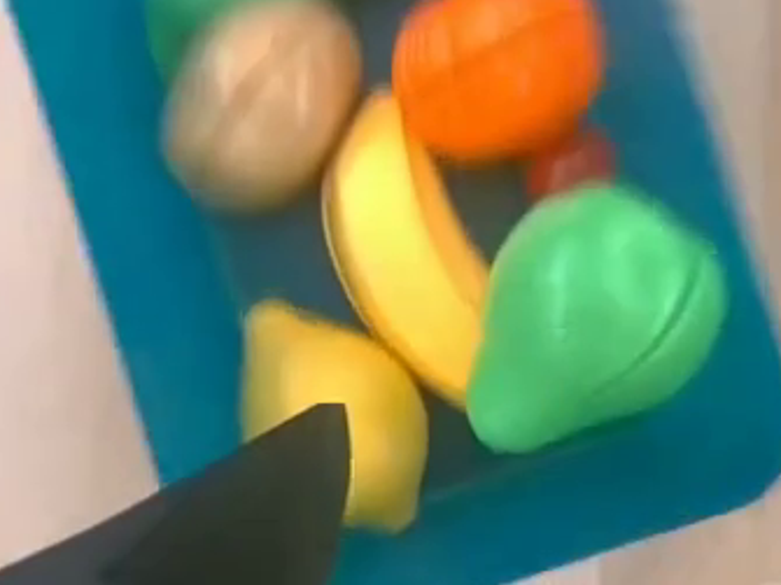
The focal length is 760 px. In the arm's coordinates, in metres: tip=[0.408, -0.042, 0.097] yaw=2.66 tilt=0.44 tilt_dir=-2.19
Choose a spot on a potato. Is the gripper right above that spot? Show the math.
Potato: pixel (262, 96)
Spot straight below the gripper: (530, 438)
Gap right in the image ≈ -0.061 m
Gap up in the image ≈ 0.078 m
Image right, in the arm's axes = (cos(yaw), sin(yaw)) = (cos(2.66), sin(2.66)) = (-0.886, 0.463)
Image up, in the arm's axes = (-sin(yaw), cos(yaw)) = (-0.463, -0.886)
Move = gap right × image right + gap up × image up = -0.061 × (-0.886, 0.463) + 0.078 × (-0.463, -0.886) = (0.018, -0.097) m
New position = tip + move = (0.408, -0.042) + (0.018, -0.097) = (0.426, -0.139) m
Distance to move = √(0.018² + (-0.097)²) = 0.099 m
Lined up (within 0.02 m)? 0.099 ≥ 0.02, so no
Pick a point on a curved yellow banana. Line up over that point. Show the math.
Curved yellow banana: pixel (413, 269)
Spot straight below the gripper: (530, 438)
Gap right in the image ≈ -0.027 m
Gap up in the image ≈ 0.040 m
Image right, in the arm's axes = (cos(yaw), sin(yaw)) = (cos(2.66), sin(2.66)) = (-0.886, 0.463)
Image up, in the arm's axes = (-sin(yaw), cos(yaw)) = (-0.463, -0.886)
Move = gap right × image right + gap up × image up = -0.027 × (-0.886, 0.463) + 0.040 × (-0.463, -0.886) = (0.005, -0.048) m
New position = tip + move = (0.408, -0.042) + (0.005, -0.048) = (0.413, -0.090) m
Distance to move = √(0.005² + (-0.048)²) = 0.048 m
Lined up already (within 0.02 m)? 0.048 ≥ 0.02, so no
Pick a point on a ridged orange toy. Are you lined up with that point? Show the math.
Ridged orange toy: pixel (500, 47)
Spot straight below the gripper: (530, 438)
Gap right in the image ≈ -0.006 m
Gap up in the image ≈ 0.088 m
Image right, in the arm's axes = (cos(yaw), sin(yaw)) = (cos(2.66), sin(2.66)) = (-0.886, 0.463)
Image up, in the arm's axes = (-sin(yaw), cos(yaw)) = (-0.463, -0.886)
Move = gap right × image right + gap up × image up = -0.006 × (-0.886, 0.463) + 0.088 × (-0.463, -0.886) = (-0.035, -0.081) m
New position = tip + move = (0.408, -0.042) + (-0.035, -0.081) = (0.373, -0.123) m
Distance to move = √((-0.035)² + (-0.081)²) = 0.088 m
Lined up (within 0.02 m)? 0.088 ≥ 0.02, so no
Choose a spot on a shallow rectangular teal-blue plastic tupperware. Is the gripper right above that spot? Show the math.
Shallow rectangular teal-blue plastic tupperware: pixel (521, 513)
Spot straight below the gripper: (530, 438)
Gap right in the image ≈ 0.000 m
Gap up in the image ≈ -0.021 m
Image right, in the arm's axes = (cos(yaw), sin(yaw)) = (cos(2.66), sin(2.66)) = (-0.886, 0.463)
Image up, in the arm's axes = (-sin(yaw), cos(yaw)) = (-0.463, -0.886)
Move = gap right × image right + gap up × image up = 0.000 × (-0.886, 0.463) + (-0.021) × (-0.463, -0.886) = (0.010, 0.019) m
New position = tip + move = (0.408, -0.042) + (0.010, 0.019) = (0.418, -0.023) m
Distance to move = √(0.010² + 0.019²) = 0.021 m
Lined up (within 0.02 m)? 0.021 ≥ 0.02, so no
